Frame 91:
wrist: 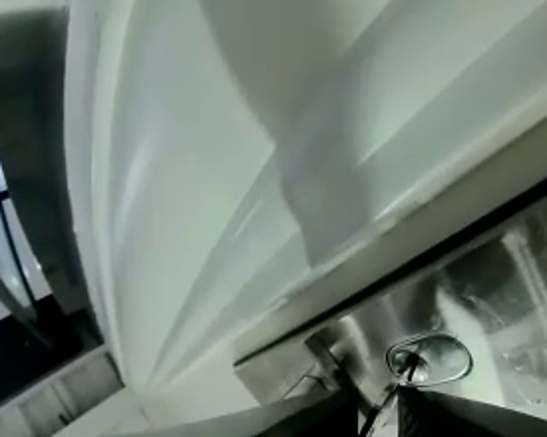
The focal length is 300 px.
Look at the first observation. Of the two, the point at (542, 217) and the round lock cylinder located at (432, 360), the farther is the round lock cylinder located at (432, 360).
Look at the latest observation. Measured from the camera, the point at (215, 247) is 12 cm away.
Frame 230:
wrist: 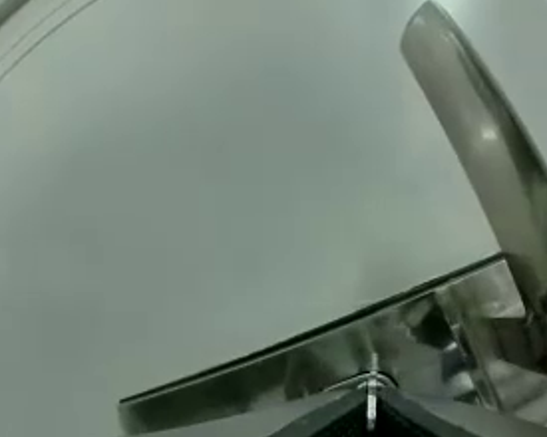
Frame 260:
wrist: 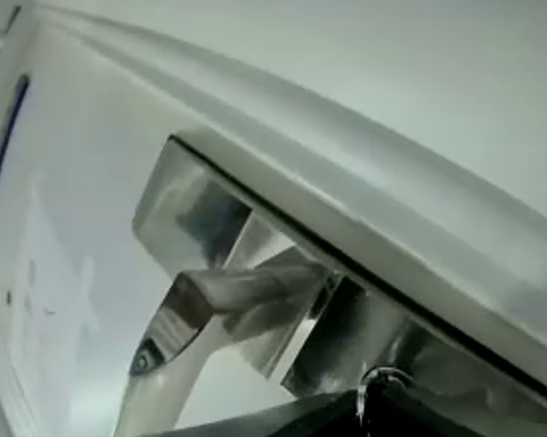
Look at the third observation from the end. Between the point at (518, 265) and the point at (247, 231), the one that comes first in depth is the point at (518, 265).
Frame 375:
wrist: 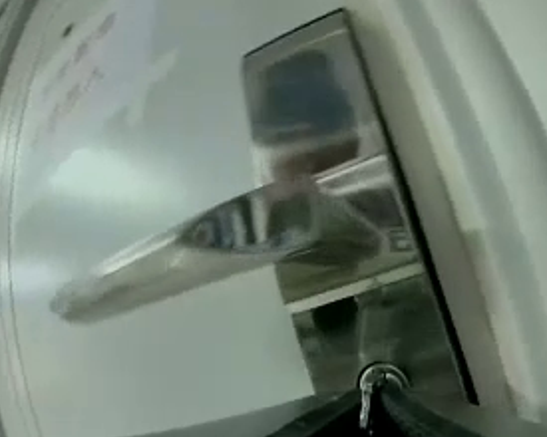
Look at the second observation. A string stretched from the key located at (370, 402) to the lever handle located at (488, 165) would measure 9 cm.
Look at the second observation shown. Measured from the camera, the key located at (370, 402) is 9 cm away.
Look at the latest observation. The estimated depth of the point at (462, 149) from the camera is 9 cm.
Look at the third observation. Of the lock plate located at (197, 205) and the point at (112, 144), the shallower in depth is the lock plate located at (197, 205).
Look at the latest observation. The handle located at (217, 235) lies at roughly 9 cm from the camera.
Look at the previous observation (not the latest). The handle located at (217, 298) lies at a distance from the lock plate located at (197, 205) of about 8 cm.
